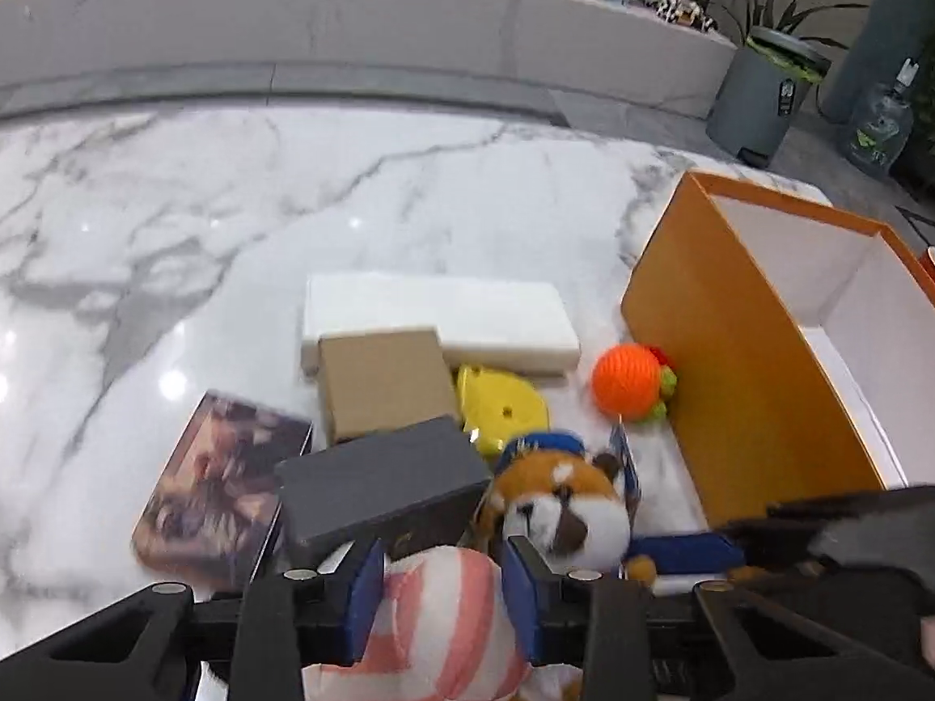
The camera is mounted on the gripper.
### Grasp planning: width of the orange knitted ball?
about 1.5 inches

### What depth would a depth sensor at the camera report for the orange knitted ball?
about 12.5 inches

